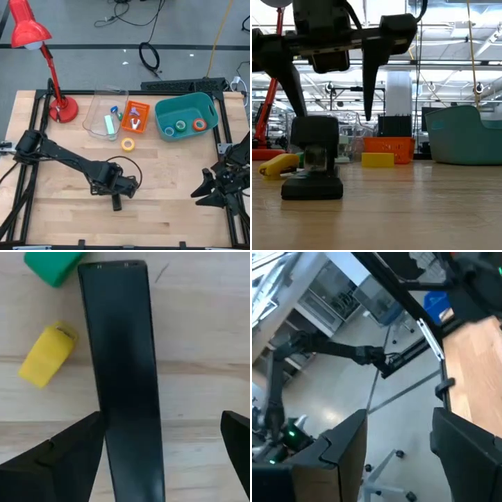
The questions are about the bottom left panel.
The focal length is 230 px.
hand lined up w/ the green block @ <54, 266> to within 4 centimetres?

Nope.

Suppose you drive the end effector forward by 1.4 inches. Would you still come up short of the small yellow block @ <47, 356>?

Nope.

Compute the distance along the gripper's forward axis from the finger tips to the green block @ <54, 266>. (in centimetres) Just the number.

2.2

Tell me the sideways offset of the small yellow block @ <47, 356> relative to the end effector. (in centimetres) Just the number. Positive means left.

6.1

